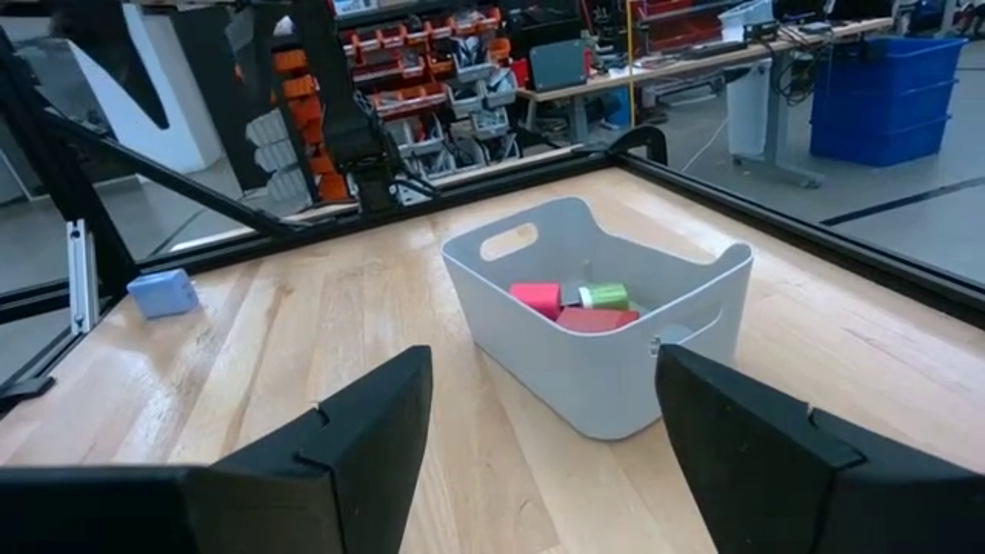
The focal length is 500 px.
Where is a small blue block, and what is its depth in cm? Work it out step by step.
Location: (162, 291)
Opposite edges: (134, 299), (192, 289)
Size in the image = √((192 - 134)² + (299 - 289)²) = 59 px
Actual size ≈ 6.5 cm
Depth = focal length · actual size / size in the image = 500 · 6.5 / 59 = 55.1 cm
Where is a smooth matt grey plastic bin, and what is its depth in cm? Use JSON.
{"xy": [587, 371], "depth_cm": 25.8}
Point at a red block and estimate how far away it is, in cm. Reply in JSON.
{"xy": [539, 294], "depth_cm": 39.0}
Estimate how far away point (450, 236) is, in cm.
64.1
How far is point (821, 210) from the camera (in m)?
2.486
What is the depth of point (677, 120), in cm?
468.4
